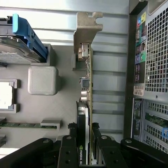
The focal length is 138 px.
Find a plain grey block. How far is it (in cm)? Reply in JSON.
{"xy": [43, 80], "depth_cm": 13.3}
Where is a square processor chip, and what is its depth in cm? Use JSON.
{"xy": [1, 96], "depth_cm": 25.8}
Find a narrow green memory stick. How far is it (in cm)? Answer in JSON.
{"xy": [20, 124], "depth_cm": 26.4}
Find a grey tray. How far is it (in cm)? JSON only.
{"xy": [69, 105], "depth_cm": 27.6}
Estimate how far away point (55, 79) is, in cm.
13.5
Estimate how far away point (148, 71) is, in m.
0.216
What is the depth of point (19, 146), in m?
0.275
